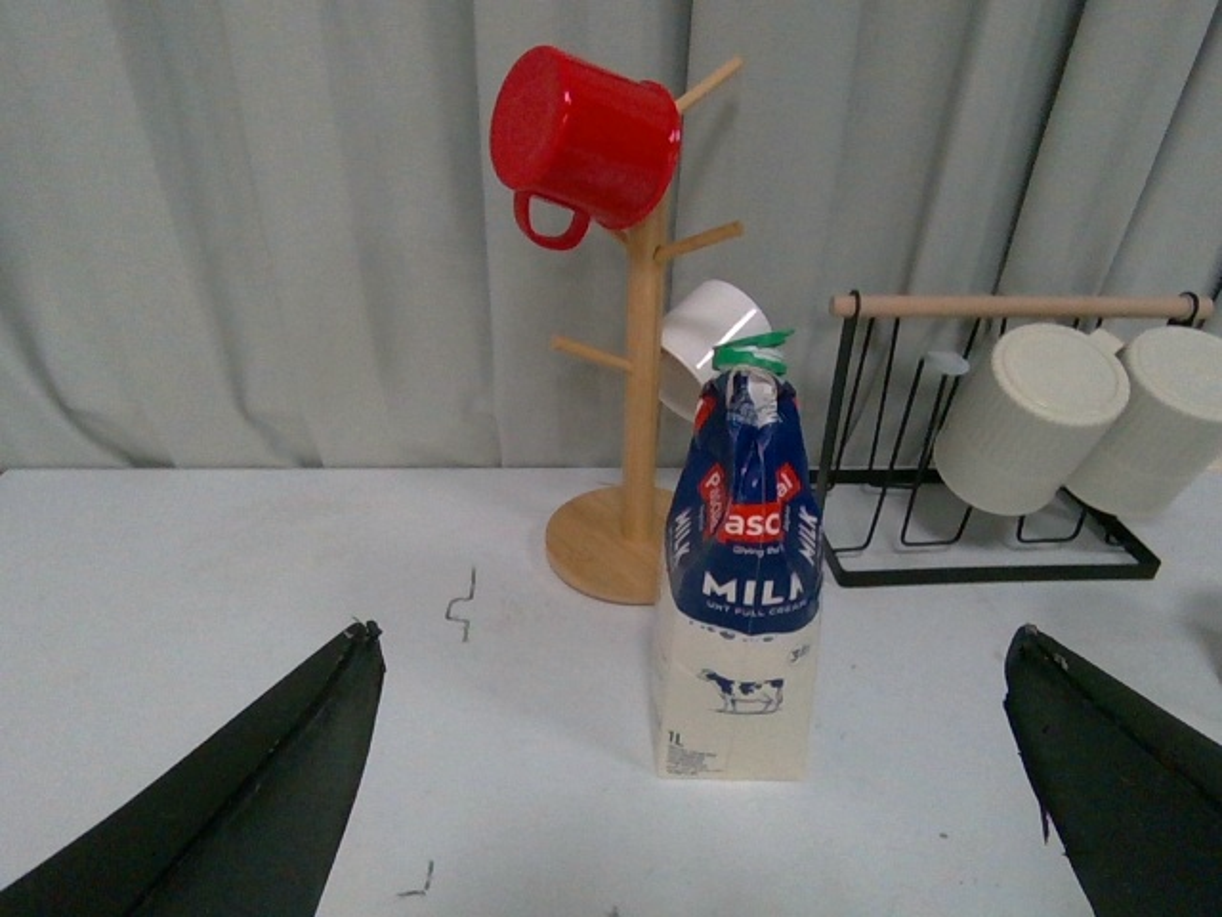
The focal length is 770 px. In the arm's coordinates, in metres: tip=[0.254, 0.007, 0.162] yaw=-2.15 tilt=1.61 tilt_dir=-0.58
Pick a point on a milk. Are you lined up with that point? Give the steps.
Milk: at (743, 575)
Where the gripper would land if it went straight down: below the picture
Offset right in the picture: about 0.049 m
Offset up in the picture: about 0.167 m
Picture right, in the arm's axes = (cos(yaw), sin(yaw)) = (cos(-2.15), sin(-2.15)) = (-0.547, -0.837)
Picture up, in the arm's axes = (-sin(yaw), cos(yaw)) = (0.837, -0.547)
Move = offset right * picture right + offset up * picture up = 0.049 * (-0.547, -0.837) + 0.167 * (0.837, -0.547) = (0.113, -0.132) m
Target = tip + move = (0.254, 0.007) + (0.113, -0.132) = (0.367, -0.125) m
Distance to move = sqrt(0.113^2 + (-0.132)^2) = 0.174 m
Lined up (within 0.02 m)? 0.174 >= 0.02, so no
